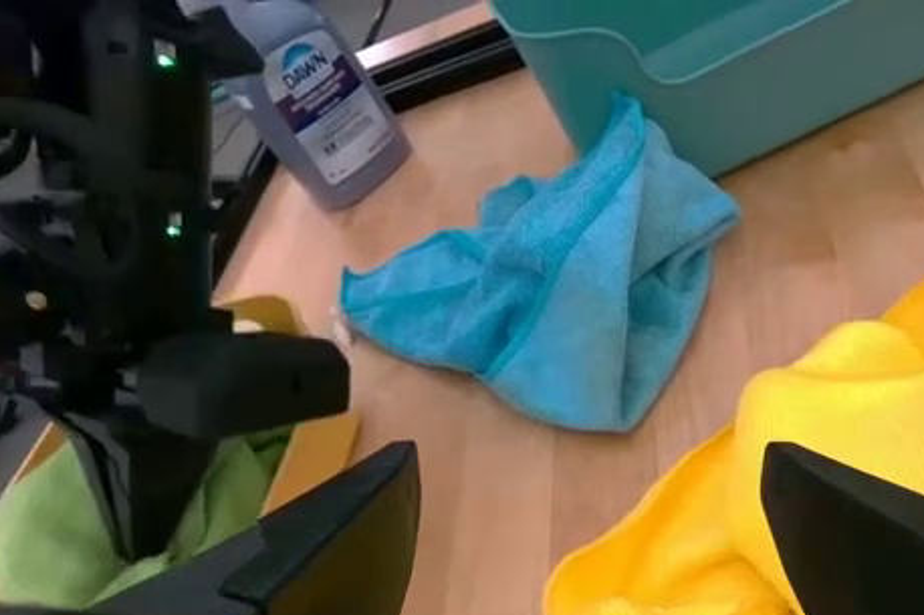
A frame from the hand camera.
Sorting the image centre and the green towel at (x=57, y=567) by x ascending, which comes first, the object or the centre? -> The object
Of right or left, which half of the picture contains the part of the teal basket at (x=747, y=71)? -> Right
